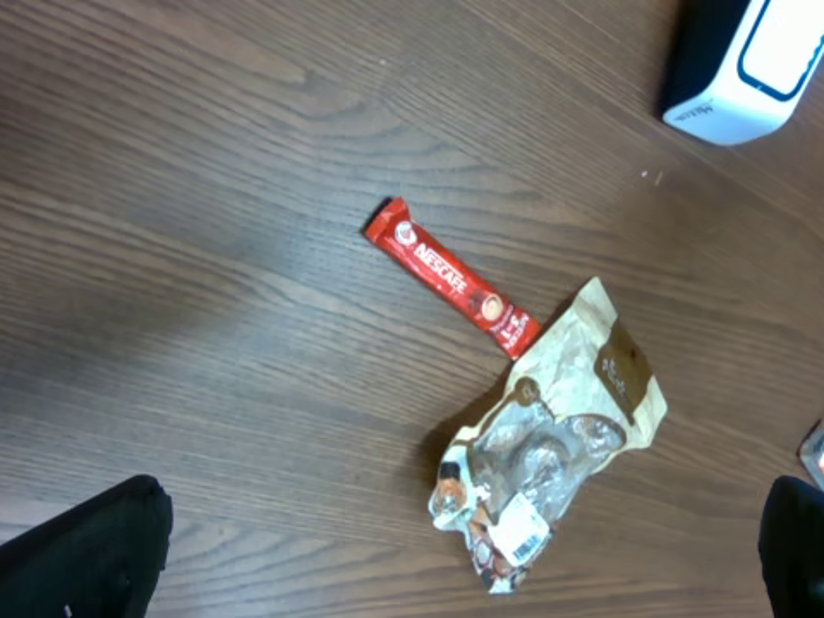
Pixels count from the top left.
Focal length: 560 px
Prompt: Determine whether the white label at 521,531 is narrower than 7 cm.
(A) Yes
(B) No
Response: (A) Yes

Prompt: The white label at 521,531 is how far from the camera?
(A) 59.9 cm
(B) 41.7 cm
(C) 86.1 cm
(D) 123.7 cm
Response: (B) 41.7 cm

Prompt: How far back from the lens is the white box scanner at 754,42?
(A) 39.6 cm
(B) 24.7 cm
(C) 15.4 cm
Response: (A) 39.6 cm

